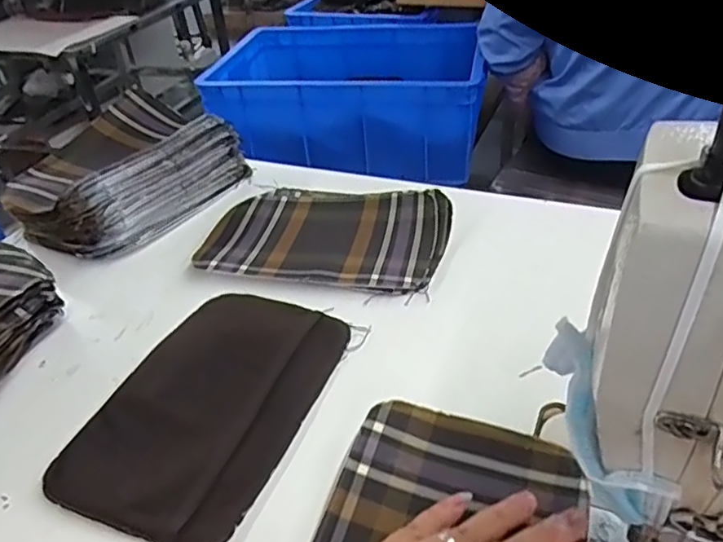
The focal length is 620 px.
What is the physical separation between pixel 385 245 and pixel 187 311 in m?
0.173

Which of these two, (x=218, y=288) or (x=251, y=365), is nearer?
(x=251, y=365)

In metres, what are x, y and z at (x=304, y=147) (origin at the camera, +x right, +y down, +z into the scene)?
(-0.108, -0.233, 1.173)

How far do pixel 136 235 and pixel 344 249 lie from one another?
19.0 cm

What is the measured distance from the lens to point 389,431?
0.362 m

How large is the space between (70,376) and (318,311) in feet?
0.596

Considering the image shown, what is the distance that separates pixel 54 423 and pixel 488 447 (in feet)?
0.901

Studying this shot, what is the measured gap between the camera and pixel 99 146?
65.6 cm

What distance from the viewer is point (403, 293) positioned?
481mm

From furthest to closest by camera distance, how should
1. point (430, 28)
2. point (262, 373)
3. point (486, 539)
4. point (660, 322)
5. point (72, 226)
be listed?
point (430, 28) → point (72, 226) → point (262, 373) → point (486, 539) → point (660, 322)

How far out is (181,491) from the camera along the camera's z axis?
349 mm

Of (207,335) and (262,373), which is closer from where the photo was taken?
(262,373)

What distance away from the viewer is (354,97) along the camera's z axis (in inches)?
43.76

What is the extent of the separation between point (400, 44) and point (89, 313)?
1058mm

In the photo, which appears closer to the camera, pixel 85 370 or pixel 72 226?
pixel 85 370

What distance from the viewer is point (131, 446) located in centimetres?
37.9

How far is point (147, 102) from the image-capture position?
2.263ft

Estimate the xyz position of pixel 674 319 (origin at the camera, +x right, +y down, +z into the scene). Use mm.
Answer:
(85, 13, 168)

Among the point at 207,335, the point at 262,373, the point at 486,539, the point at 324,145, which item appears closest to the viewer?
the point at 486,539

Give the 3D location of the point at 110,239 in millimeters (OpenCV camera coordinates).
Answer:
(-220, -28, 544)

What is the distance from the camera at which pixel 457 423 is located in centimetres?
36.9

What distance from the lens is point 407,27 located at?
1362mm

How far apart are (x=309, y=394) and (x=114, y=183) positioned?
10.65 inches
